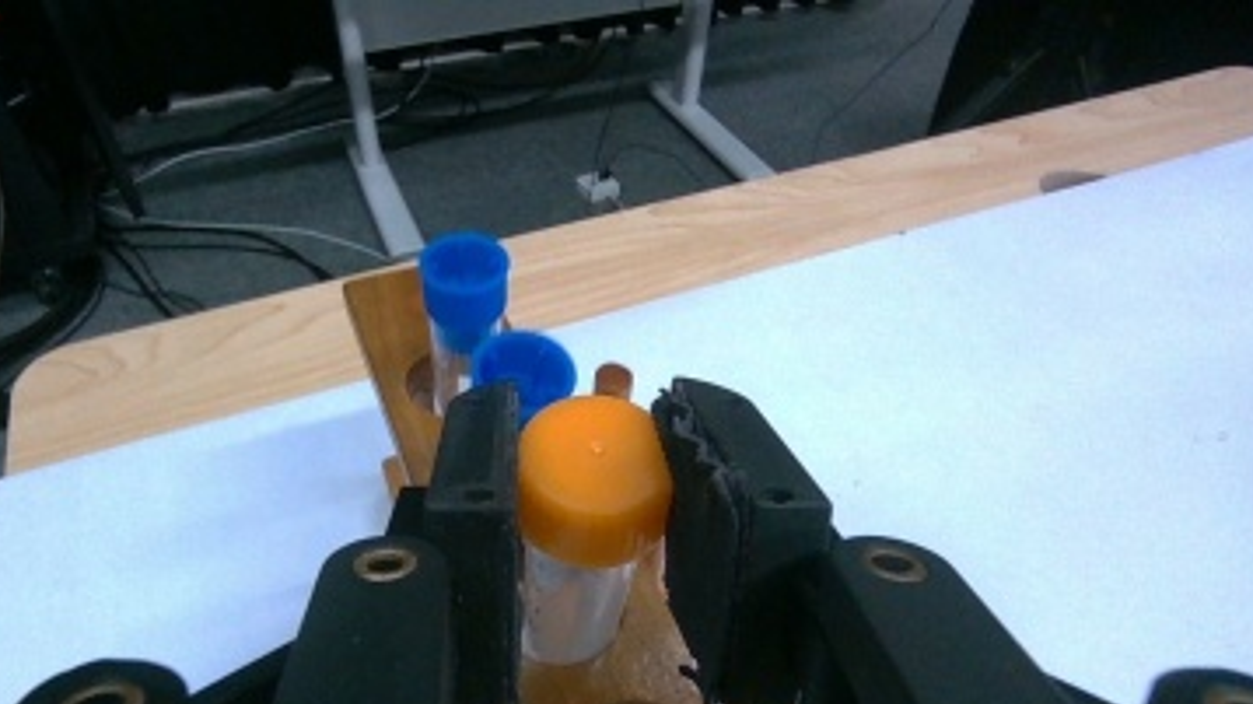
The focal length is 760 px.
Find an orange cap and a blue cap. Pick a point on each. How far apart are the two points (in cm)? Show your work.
Orange cap: at (589, 464), depth ≈ 9.2 cm
Blue cap: at (523, 359), depth ≈ 10.1 cm
Gap in the image plane ≈ 1.6 cm
Depth gap = 10.1 − 9.2 = 0.9 cm
Straight-line distance = √(gap in the image plane² + depth gap²) = √(1.6² + 0.9²) = 1.8 cm
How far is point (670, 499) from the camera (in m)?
0.091
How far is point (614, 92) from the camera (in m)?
1.862
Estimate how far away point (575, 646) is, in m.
0.101
